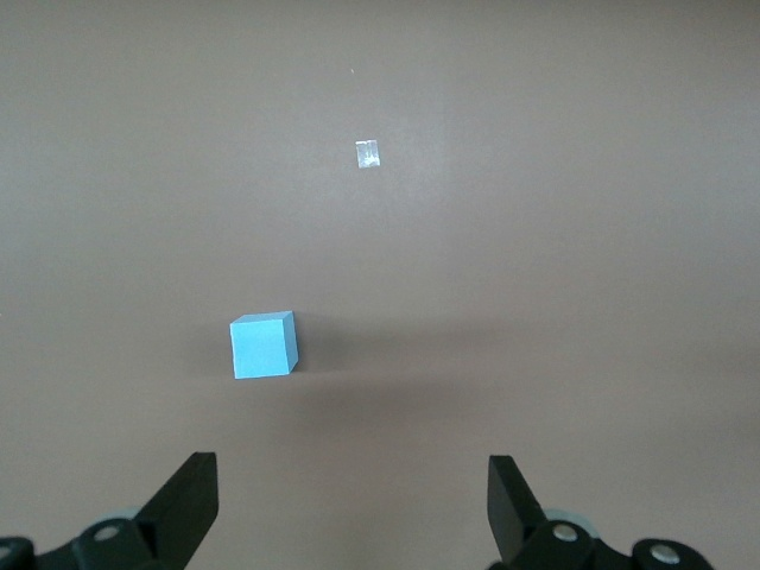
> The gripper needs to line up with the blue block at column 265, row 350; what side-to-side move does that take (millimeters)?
117 millimeters to the left
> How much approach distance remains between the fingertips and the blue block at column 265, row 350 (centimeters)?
32.6 centimeters
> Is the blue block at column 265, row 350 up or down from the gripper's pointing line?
down
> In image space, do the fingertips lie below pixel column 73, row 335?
yes
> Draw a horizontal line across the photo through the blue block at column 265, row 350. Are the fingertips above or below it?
below
